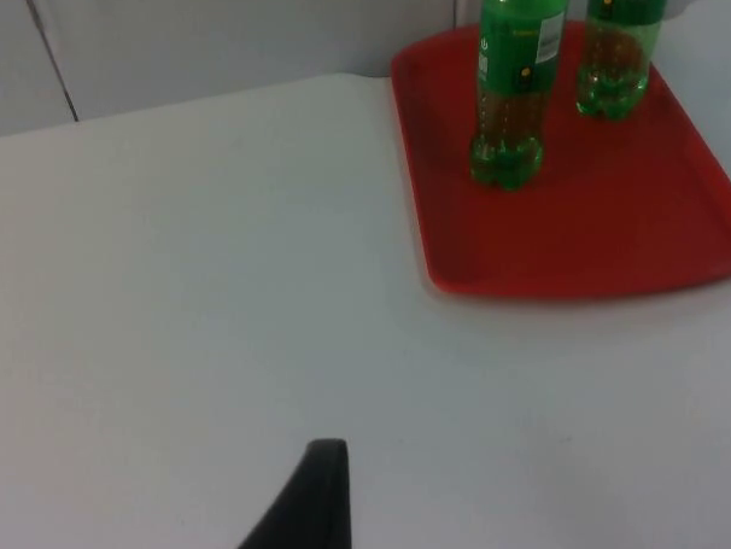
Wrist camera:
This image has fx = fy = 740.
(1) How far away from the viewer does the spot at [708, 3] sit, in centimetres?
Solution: 85.3
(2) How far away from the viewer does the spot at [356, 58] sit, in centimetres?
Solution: 77.9
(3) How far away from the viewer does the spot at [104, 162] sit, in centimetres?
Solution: 69.2
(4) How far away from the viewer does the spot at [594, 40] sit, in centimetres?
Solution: 65.9
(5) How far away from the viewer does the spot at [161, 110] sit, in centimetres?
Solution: 74.8
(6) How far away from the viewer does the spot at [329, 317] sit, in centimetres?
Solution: 54.4
